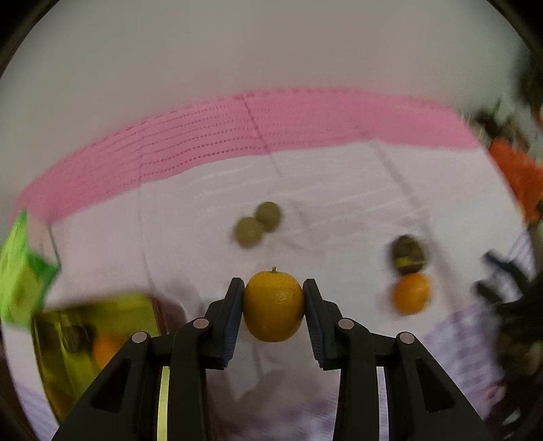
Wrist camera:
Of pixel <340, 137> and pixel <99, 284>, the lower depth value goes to pixel <99, 284>.
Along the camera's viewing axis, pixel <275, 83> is 28.5cm out.
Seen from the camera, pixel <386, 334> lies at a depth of 15.1cm.
